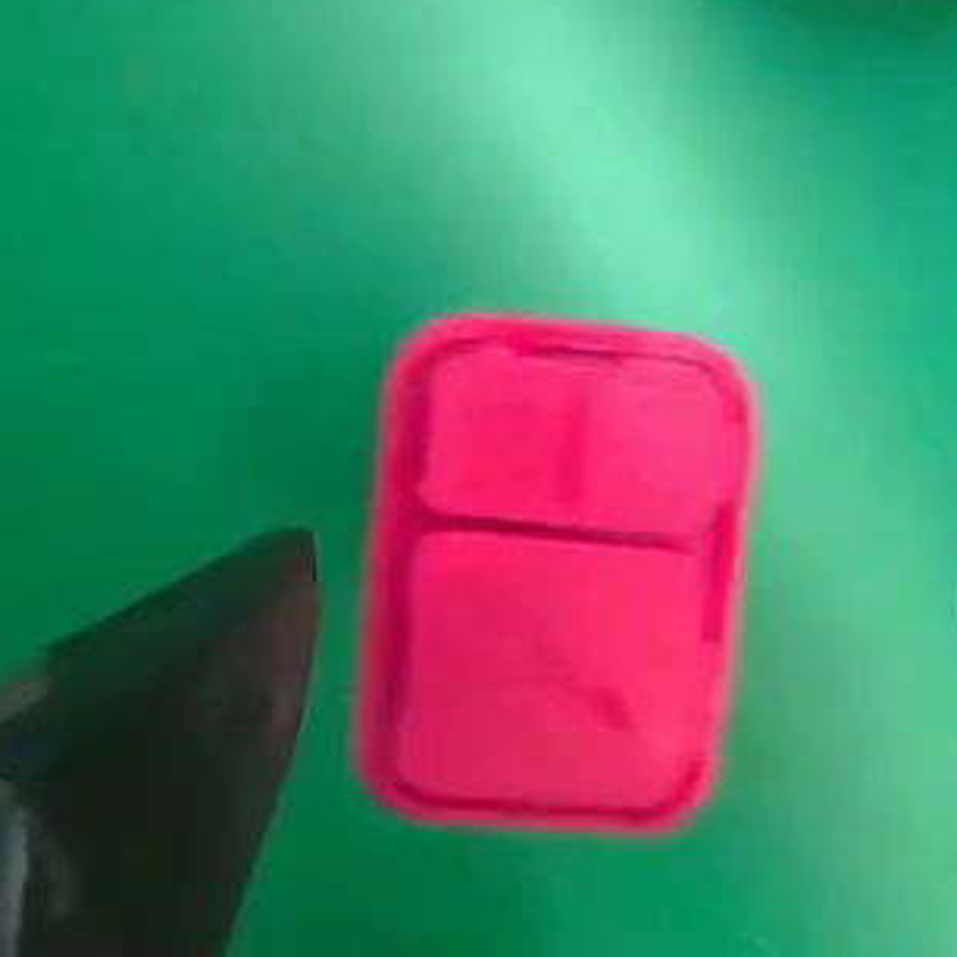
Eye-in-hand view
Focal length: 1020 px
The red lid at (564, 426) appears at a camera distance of 116 mm.
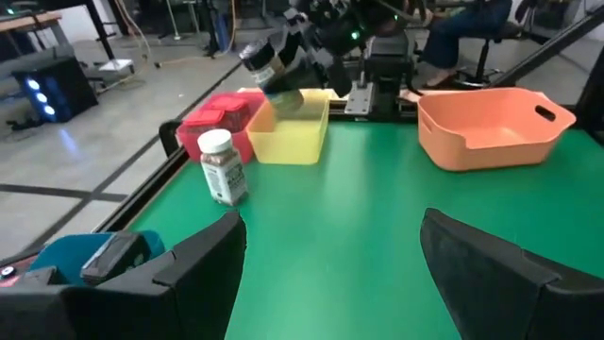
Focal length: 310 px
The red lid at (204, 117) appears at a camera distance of 532 mm.
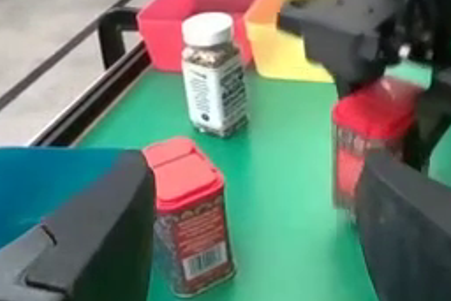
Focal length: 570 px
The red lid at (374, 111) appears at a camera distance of 362 mm.
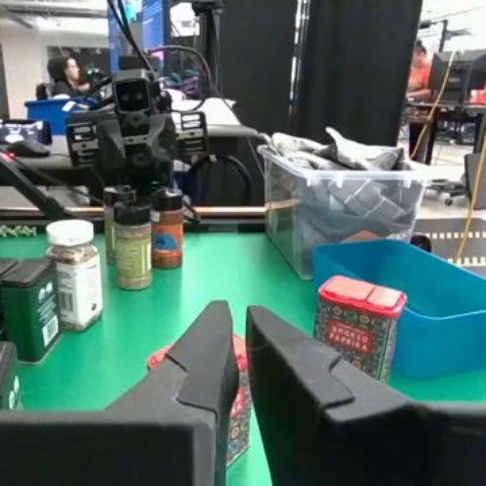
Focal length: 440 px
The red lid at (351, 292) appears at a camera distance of 368 mm.
